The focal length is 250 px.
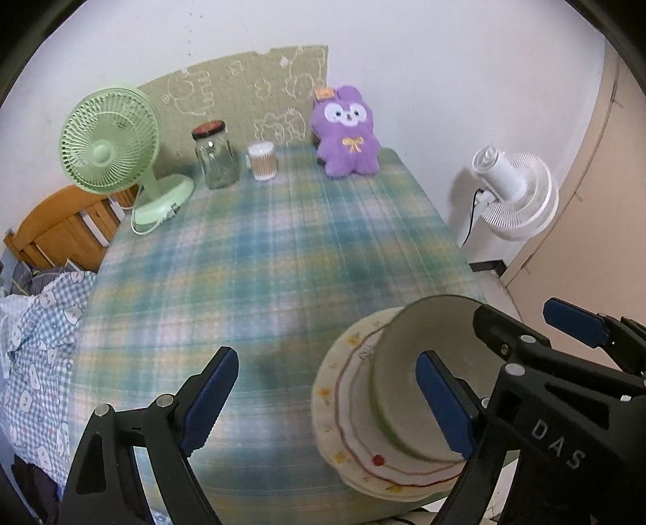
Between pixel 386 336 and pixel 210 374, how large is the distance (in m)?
0.12

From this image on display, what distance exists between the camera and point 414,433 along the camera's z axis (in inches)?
4.93

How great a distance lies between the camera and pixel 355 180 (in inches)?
19.14

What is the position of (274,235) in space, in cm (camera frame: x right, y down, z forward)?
(-8.3, -7.5, 39.6)

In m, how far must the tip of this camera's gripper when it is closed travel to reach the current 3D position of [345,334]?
0.13

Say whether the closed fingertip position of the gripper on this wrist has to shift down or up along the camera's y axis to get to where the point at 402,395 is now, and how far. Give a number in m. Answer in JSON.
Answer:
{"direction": "down", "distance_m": 0.038}

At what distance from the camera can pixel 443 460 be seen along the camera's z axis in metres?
0.11

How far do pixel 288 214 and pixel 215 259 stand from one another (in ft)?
0.49

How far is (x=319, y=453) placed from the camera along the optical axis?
8.66 inches

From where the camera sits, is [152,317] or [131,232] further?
[131,232]

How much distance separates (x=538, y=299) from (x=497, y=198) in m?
0.78

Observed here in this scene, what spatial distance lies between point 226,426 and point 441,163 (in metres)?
0.83

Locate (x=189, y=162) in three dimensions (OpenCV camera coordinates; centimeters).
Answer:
(-36.2, -31.7, 53.4)

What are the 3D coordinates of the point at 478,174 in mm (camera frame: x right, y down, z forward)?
(403, -282, 521)

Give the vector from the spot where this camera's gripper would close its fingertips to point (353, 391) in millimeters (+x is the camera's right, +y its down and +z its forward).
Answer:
(27, 69, 88)

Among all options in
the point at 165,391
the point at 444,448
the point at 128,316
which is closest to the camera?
the point at 444,448

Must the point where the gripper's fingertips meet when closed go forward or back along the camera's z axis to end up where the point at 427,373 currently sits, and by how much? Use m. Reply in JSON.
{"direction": "back", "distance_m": 0.031}

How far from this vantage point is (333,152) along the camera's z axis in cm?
45.6

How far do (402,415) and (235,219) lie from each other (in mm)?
410

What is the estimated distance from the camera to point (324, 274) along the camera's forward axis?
351mm

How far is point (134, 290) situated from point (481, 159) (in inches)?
32.79

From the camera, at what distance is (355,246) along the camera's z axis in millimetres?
381

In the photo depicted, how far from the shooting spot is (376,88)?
0.45m

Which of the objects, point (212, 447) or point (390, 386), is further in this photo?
point (212, 447)

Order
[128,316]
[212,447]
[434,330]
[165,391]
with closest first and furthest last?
[434,330], [212,447], [165,391], [128,316]

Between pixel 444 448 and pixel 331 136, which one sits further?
pixel 331 136

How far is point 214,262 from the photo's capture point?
0.37 m
